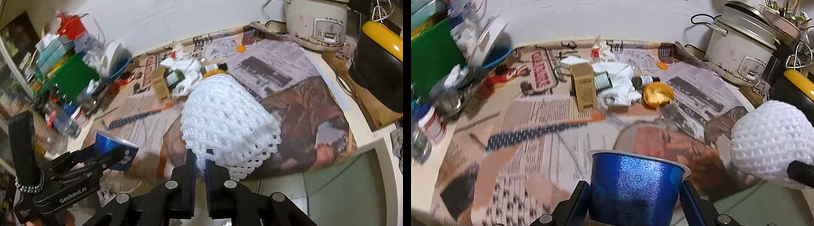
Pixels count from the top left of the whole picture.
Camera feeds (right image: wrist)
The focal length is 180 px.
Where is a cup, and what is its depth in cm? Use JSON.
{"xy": [635, 189], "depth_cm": 9.5}
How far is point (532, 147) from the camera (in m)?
0.263
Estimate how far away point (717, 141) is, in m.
0.340
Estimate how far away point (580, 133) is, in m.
0.301
